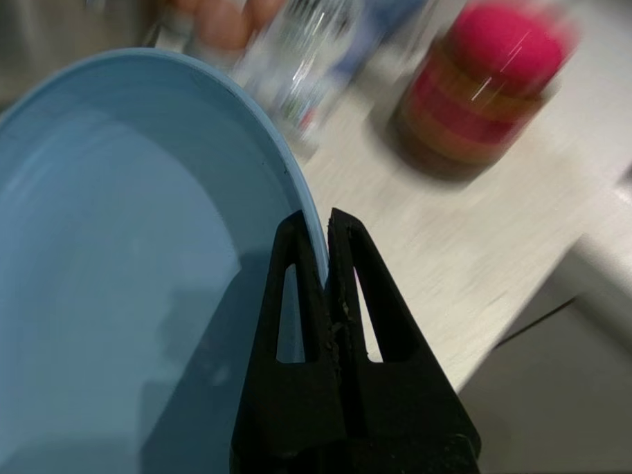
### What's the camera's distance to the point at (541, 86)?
27.9 cm

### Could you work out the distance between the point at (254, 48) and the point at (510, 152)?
19.9 cm

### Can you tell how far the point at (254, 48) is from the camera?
31.5 cm

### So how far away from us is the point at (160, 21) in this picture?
34.7 cm

